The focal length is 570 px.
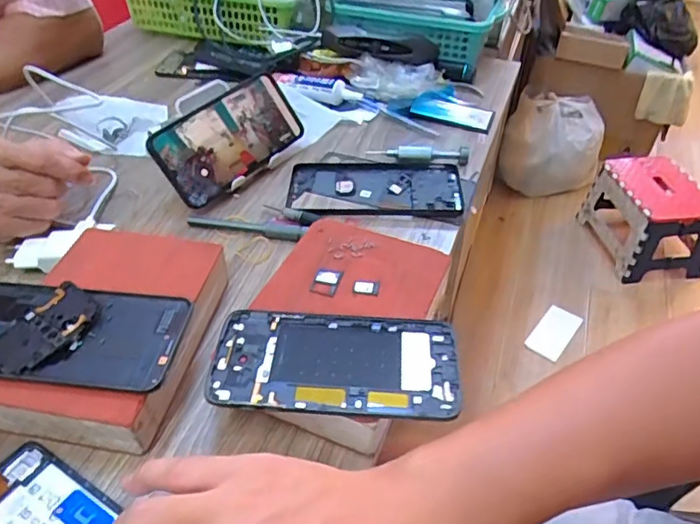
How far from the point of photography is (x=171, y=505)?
0.847ft

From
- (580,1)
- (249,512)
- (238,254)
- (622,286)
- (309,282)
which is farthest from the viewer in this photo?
(580,1)

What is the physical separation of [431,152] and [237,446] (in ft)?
1.179

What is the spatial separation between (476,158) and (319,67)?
0.252 m

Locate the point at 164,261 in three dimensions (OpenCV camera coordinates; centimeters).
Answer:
(-14.0, 0.0, 42.8)

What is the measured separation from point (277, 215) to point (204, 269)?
12.8 centimetres

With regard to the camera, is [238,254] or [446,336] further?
[238,254]

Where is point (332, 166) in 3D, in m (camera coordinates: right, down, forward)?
(-0.018, -0.099, 0.585)

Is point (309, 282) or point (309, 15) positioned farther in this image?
point (309, 15)

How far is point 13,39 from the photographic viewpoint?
70.0 cm

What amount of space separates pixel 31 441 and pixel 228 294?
166 mm

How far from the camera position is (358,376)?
13.73 inches

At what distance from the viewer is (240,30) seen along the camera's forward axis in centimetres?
79.0

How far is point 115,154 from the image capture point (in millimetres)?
598

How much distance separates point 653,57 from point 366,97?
4.656ft

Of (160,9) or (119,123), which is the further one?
(160,9)

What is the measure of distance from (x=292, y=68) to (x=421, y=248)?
0.395 metres

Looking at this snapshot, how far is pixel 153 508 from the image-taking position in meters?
0.256

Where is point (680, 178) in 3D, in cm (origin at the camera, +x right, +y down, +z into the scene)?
(87.3, -22.1, 149.9)

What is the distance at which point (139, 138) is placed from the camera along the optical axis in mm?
620

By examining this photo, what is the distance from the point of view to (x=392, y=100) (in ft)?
2.174

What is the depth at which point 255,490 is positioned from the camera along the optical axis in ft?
0.882

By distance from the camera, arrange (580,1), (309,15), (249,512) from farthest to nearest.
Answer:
(580,1) → (309,15) → (249,512)
